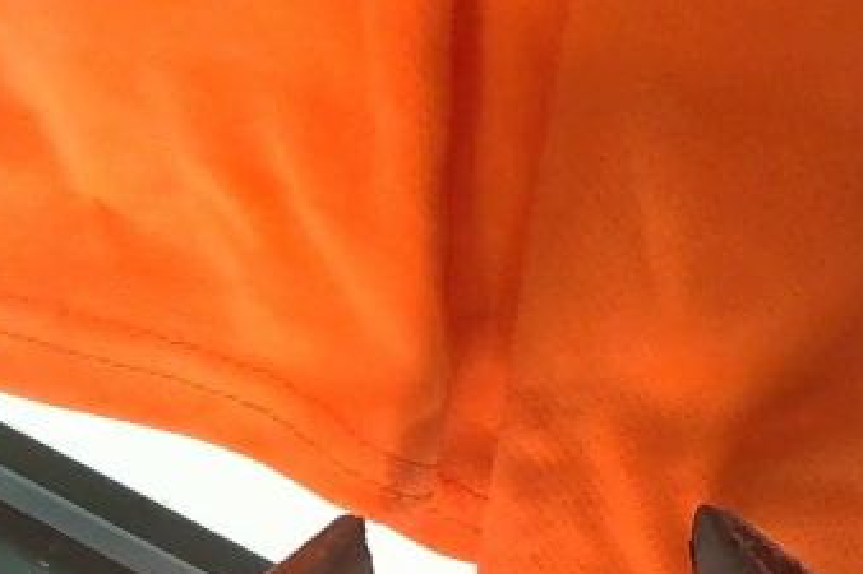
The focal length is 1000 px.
The horizontal offset in the image from the tool tip to the orange cloth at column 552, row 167 is 0.1 inches right.
The depth at the orange cloth is 5.2 inches.
